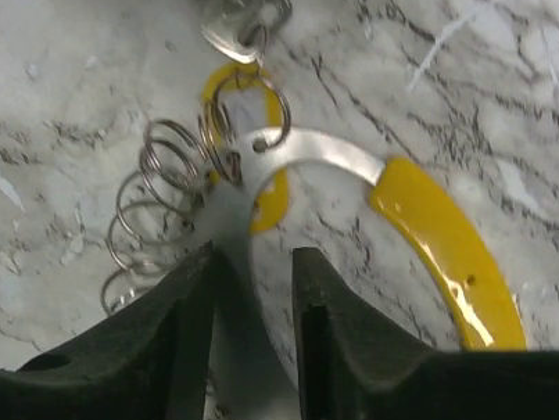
Can you tell how far pixel (465, 272) is from the camera? A rough figure will do. Reply in plain English.
It's 16 centimetres away.
Can you tell how far the curved yellow segment at (443, 255) is from the camera? A rough figure will do. Reply in plain English.
It's 16 centimetres away.
Can you tell how far the silver key at (236, 3) is from the camera? A rough figure will do. Reply in plain English.
It's 15 centimetres away.
Can you tell how far pixel (459, 239) is from the camera? A rough figure will do. Reply in plain English.
It's 16 centimetres away.
Can you tell how far pixel (423, 99) is from the camera? A rough figure will do. Reply in plain English.
It's 15 centimetres away.
Can you tell how far pixel (414, 83) is from the camera? A rough figure will do. Reply in plain English.
It's 15 centimetres away.
Need to know if pixel (74, 106) is further from the camera than pixel (182, 413).
yes
